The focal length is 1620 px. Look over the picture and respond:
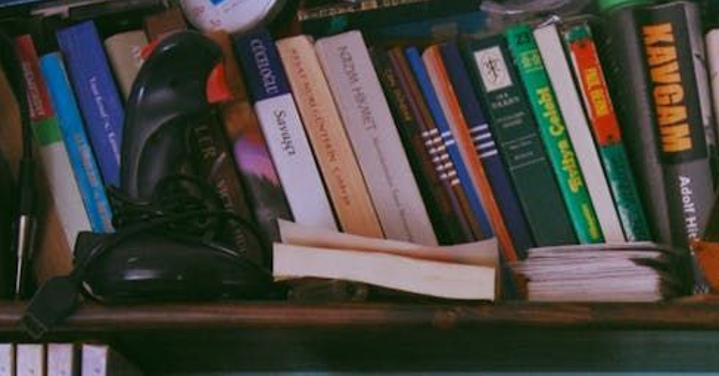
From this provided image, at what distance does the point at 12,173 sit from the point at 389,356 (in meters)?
0.36

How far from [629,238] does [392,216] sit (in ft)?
0.68

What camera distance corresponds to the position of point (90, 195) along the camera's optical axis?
4.74 feet

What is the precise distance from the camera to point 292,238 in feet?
4.23

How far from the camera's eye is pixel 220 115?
143 cm

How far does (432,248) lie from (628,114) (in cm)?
24

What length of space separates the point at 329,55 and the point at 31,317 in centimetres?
35

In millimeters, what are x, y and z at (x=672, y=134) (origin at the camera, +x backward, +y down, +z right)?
(-1390, -47, 271)

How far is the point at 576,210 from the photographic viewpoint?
1388 millimetres

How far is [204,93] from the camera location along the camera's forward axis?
4.44ft

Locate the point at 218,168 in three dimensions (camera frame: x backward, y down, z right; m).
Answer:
(-1.42, -0.02, -0.12)

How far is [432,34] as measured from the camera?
58.4 inches

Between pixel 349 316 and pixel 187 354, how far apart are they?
0.24 metres

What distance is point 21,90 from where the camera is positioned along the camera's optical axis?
58.3 inches

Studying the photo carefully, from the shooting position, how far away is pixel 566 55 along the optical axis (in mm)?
1402

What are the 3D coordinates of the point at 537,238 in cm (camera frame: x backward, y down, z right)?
(-139, 4, 15)

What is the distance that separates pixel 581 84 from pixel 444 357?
10.5 inches

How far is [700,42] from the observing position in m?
1.40
